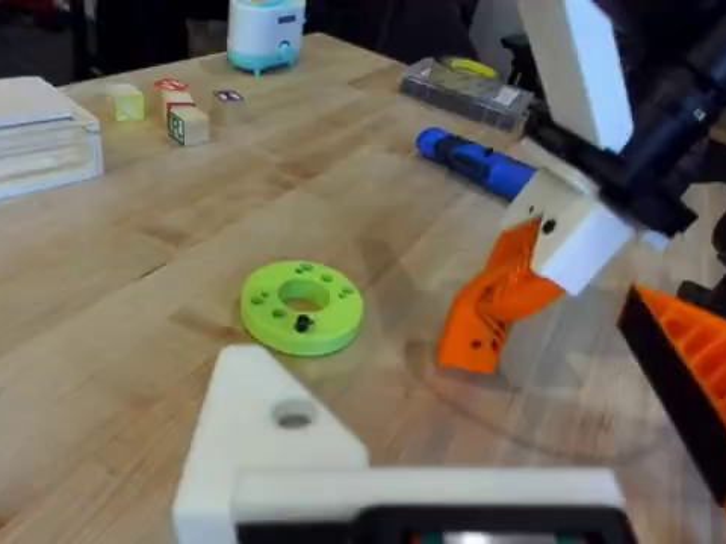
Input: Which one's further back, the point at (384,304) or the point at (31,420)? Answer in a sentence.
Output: The point at (384,304) is farther.
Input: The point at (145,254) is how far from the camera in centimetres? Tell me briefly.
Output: 43.1 centimetres from the camera.
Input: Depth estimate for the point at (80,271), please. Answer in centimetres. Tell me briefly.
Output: Close to 40.0 centimetres.
